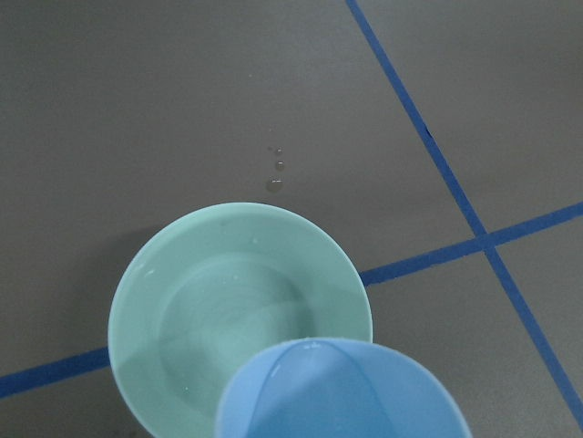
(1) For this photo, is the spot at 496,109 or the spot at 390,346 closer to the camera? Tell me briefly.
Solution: Going with the spot at 390,346.
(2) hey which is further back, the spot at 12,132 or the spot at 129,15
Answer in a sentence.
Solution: The spot at 129,15 is further.
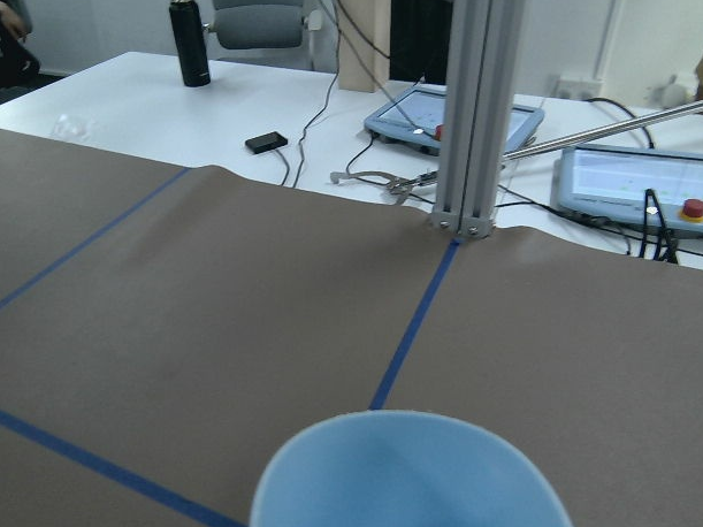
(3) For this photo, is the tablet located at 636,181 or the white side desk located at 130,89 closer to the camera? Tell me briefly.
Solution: Going with the tablet.
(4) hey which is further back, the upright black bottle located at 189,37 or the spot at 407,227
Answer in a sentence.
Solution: The upright black bottle located at 189,37 is further.
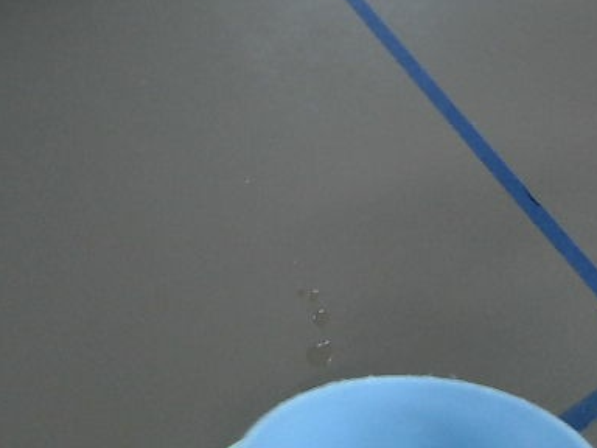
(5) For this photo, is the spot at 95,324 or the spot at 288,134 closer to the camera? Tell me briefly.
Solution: Going with the spot at 95,324.
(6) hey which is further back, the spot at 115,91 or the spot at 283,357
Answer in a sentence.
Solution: The spot at 115,91 is further.
